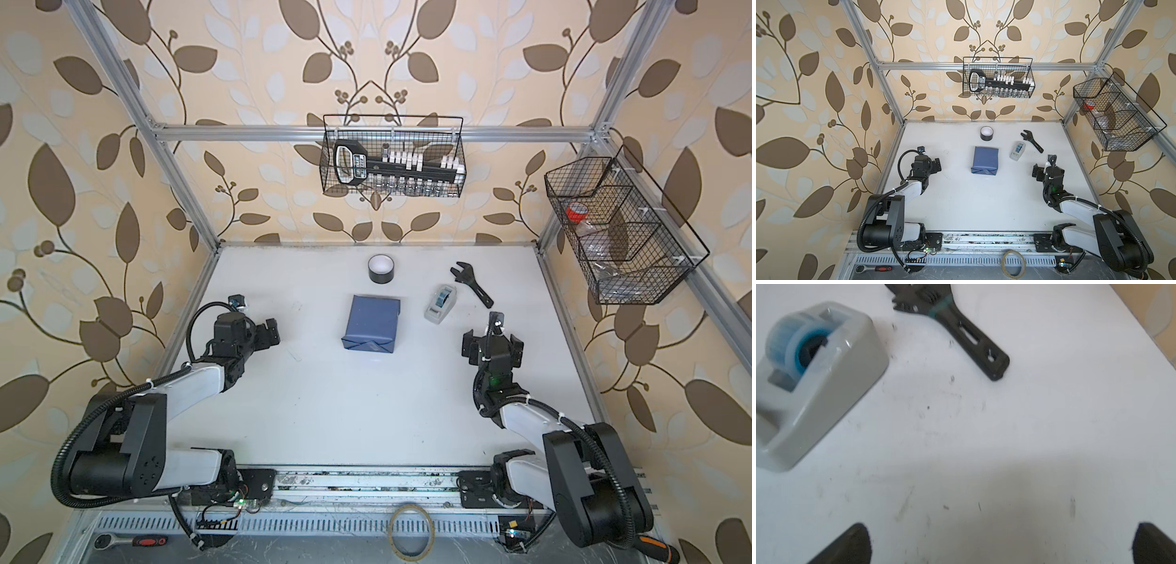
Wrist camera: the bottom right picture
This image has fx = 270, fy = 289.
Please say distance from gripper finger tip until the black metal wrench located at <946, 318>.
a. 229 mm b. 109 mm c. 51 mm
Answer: a
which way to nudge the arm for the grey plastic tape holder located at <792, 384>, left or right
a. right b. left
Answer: b
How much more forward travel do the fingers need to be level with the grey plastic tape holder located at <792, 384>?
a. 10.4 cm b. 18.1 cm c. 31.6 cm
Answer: a
